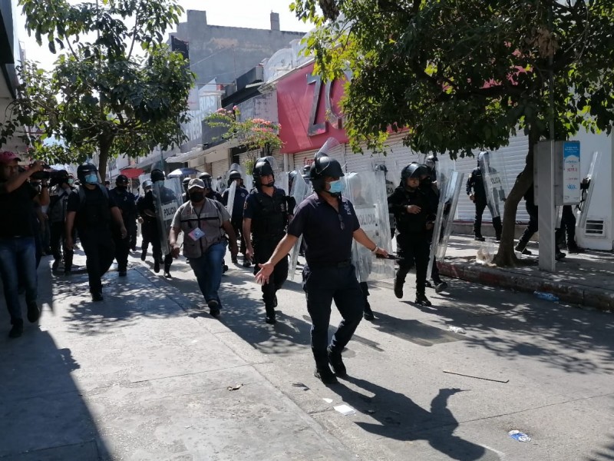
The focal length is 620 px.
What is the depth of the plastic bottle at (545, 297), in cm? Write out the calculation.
Edge pixels: (534, 293), (558, 299)
True size ≈ 32.5 cm
Apparent size = √((558 - 534)² + (299 - 293)²) = 25 px
Depth = focal length × true size / apparent size = 620 × 32.5 / 25 = 806.0 cm
